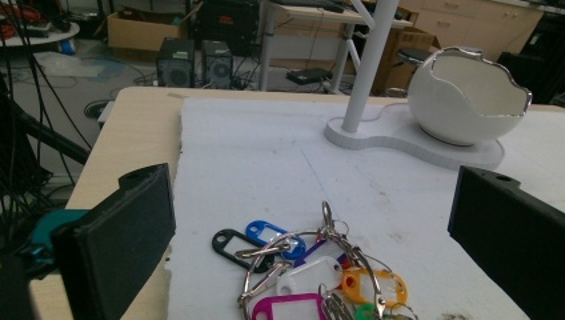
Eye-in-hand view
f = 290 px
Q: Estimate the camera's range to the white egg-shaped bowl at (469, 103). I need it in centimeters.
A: About 31.8 centimeters from the camera.
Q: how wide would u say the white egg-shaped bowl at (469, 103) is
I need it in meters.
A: I'd say 0.126 meters.
